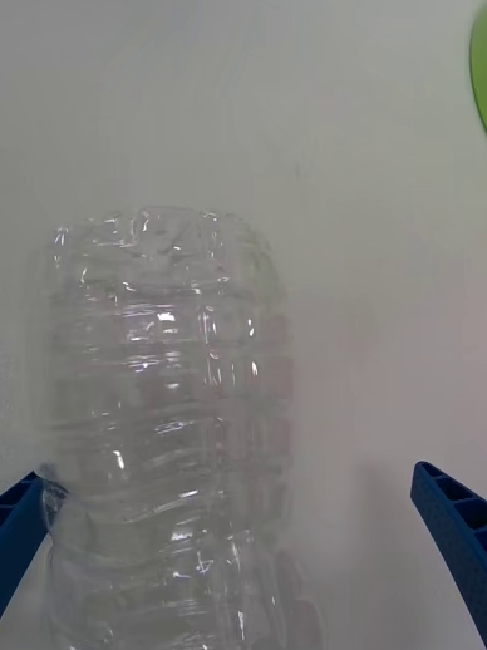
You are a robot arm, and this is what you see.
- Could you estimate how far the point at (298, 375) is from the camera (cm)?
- About 17.9 centimetres from the camera.
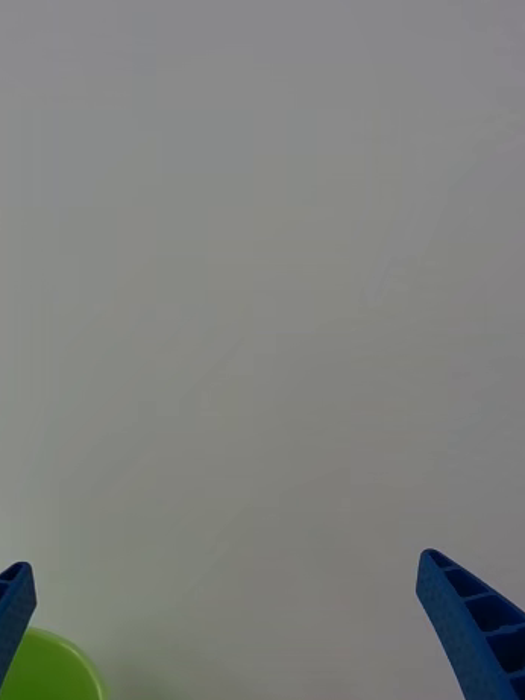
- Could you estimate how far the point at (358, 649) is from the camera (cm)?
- About 27.0 centimetres from the camera.
